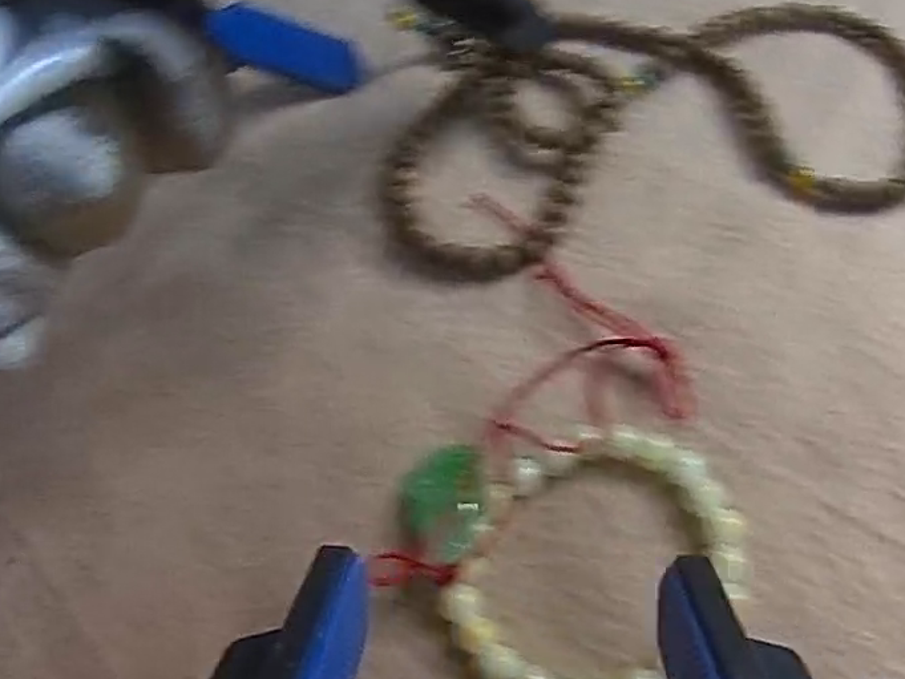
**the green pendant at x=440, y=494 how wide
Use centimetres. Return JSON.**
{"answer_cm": 1.8}

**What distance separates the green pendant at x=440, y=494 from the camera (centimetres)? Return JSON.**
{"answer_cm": 17.3}

